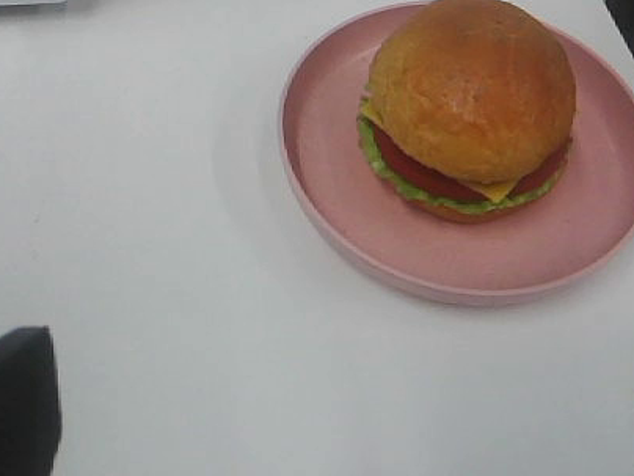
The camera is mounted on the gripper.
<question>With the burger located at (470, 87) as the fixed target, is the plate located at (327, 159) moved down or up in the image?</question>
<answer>up</answer>
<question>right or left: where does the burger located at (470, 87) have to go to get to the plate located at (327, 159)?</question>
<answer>left</answer>
